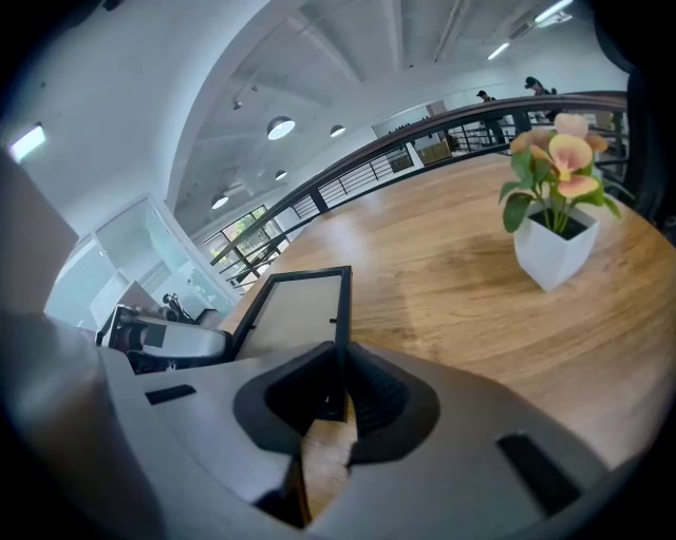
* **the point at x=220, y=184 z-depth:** 3567 mm
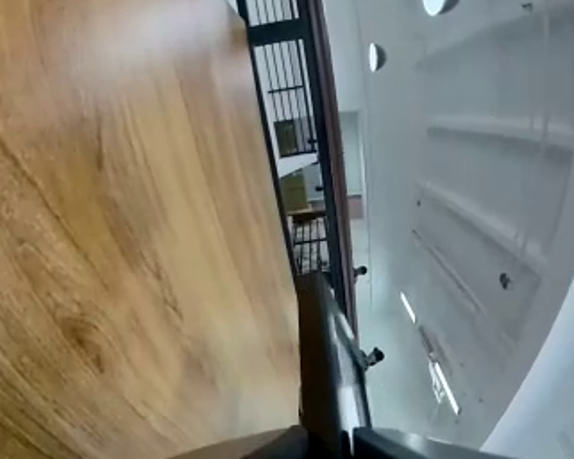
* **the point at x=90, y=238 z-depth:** 157 mm
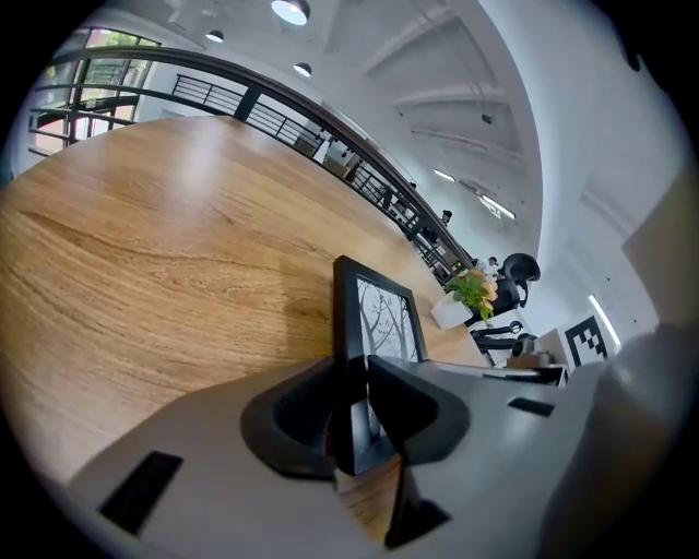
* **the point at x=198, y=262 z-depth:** 92 mm
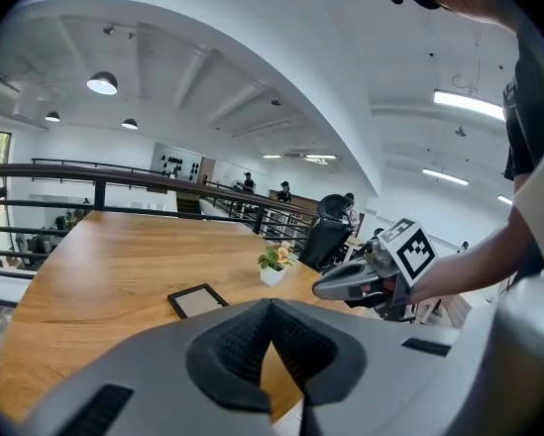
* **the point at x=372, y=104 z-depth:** 2233 mm
